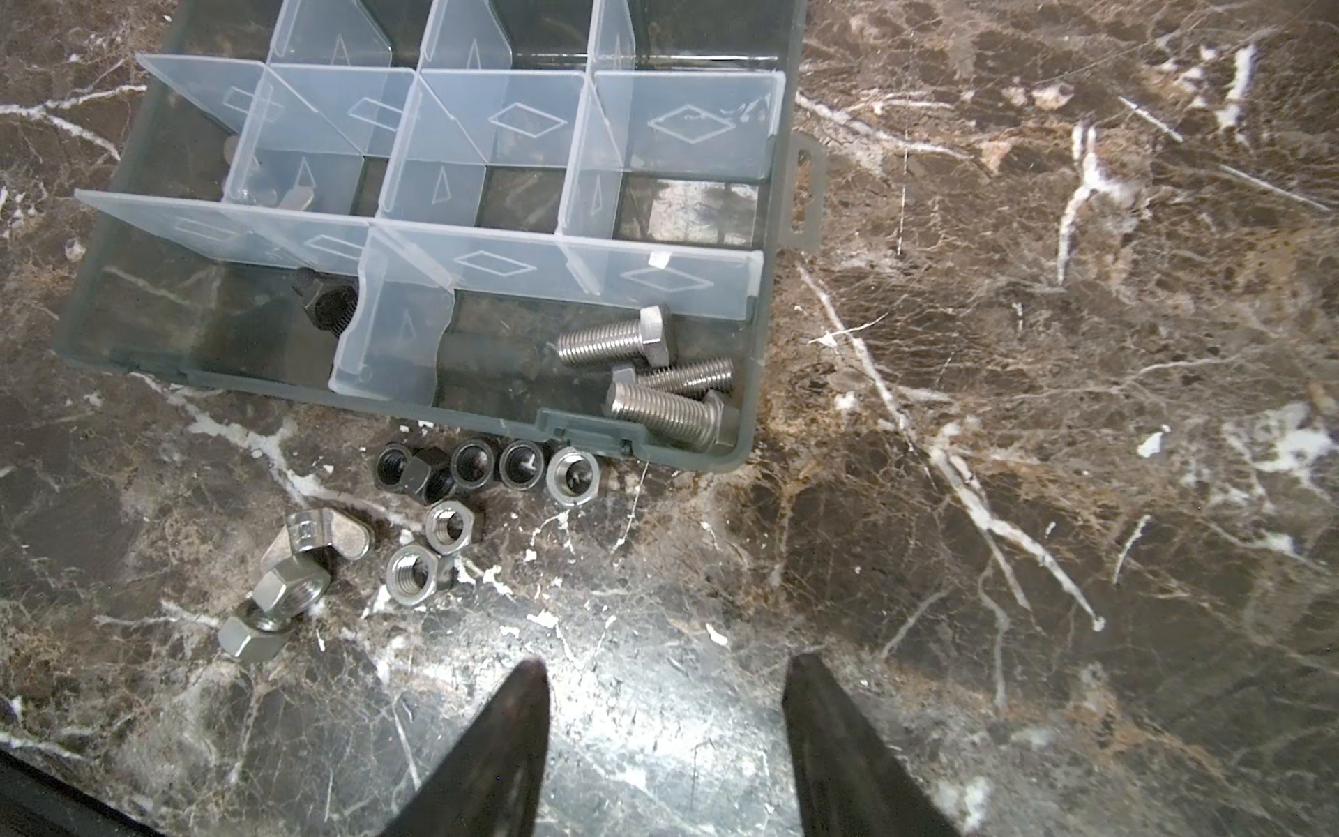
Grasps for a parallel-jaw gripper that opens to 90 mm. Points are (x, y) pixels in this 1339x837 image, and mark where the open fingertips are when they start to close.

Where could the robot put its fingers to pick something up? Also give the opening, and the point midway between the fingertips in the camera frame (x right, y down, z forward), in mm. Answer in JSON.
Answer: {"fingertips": [[255, 670], [363, 489]], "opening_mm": 86, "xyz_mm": [-161, 70, 211]}

